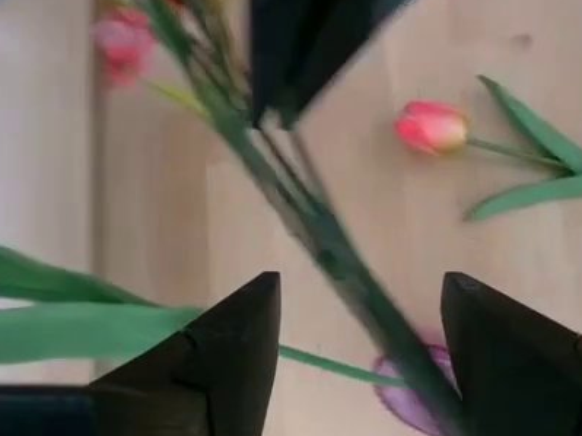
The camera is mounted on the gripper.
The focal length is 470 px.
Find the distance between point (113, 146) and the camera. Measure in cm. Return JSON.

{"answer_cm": 37}

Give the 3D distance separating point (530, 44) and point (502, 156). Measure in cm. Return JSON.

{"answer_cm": 8}

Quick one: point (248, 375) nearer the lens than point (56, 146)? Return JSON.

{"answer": true}

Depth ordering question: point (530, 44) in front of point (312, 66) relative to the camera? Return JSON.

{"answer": false}

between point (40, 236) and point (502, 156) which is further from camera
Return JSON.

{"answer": "point (502, 156)"}

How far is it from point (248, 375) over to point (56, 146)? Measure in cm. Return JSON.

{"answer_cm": 17}

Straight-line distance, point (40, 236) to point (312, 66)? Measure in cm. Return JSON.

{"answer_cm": 16}

